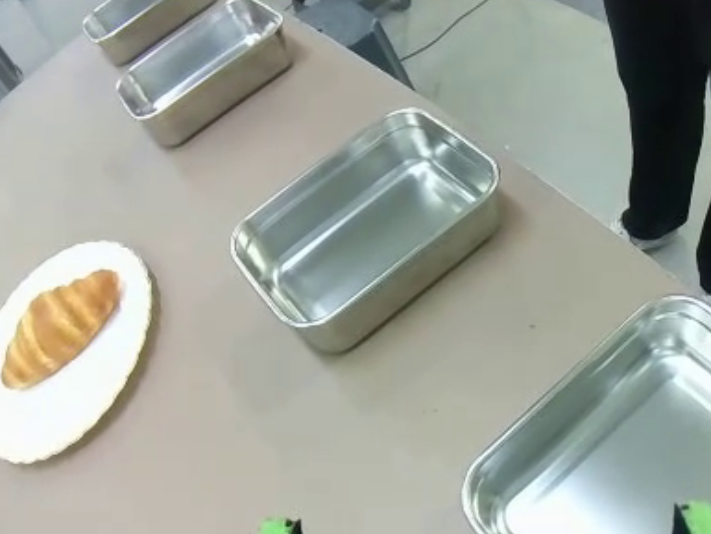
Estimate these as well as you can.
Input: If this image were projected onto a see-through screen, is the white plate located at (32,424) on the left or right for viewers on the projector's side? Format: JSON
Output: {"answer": "left"}
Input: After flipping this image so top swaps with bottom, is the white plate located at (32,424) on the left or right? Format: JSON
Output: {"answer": "left"}
